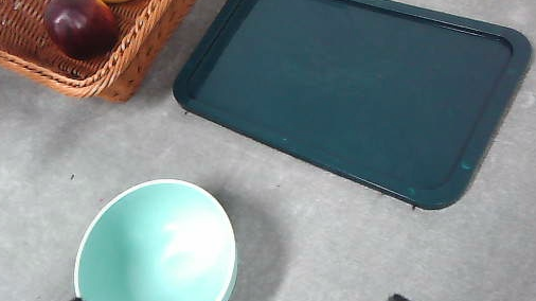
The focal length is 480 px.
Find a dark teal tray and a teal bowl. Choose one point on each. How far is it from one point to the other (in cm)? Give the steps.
Dark teal tray: pixel (388, 92), depth ~ 38.7 cm
Teal bowl: pixel (155, 275), depth ~ 38.7 cm
Gap in the image plane ~ 23.9 cm
Depth gap = 38.7 - 38.7 = 0.0 cm
Straight-line distance = sqrt(gap in the image plane**2 + depth gap**2) = sqrt(23.9**2 + 0.0**2) = 23.9 cm
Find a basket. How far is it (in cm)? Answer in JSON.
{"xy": [9, 34], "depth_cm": 49.2}
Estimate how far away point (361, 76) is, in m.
0.399
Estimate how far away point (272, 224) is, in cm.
37.5
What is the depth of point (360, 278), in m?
0.341
